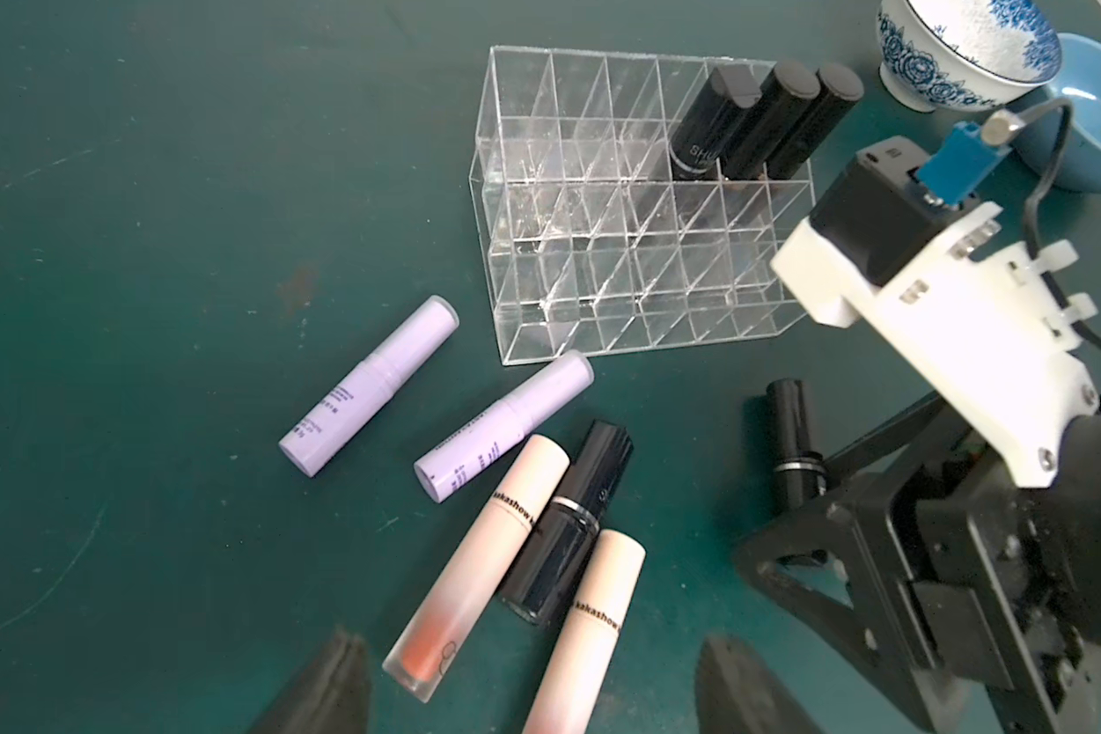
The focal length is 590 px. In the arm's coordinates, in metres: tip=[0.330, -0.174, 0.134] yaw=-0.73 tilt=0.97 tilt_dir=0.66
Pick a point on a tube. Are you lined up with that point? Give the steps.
Tube: at (417, 662)
Where the gripper would land if lowered straight down: (450, 668)
Error right in the picture ≈ -0.010 m
Error up in the picture ≈ 0.003 m
Picture right, in the arm's axes = (cos(yaw), sin(yaw)) = (cos(-0.73), sin(-0.73)) = (0.745, -0.667)
Picture up, in the arm's axes = (-sin(yaw), cos(yaw)) = (0.667, 0.745)
Move = error right × picture right + error up × picture up = -0.010 × (0.745, -0.667) + 0.003 × (0.667, 0.745) = (-0.005, 0.009) m
New position = tip + move = (0.330, -0.174) + (-0.005, 0.009) = (0.325, -0.165) m
Length of the move = √((-0.005)² + 0.009²) = 0.010 m
Lined up (within 0.02 m)? 0.010 < 0.02, so yes
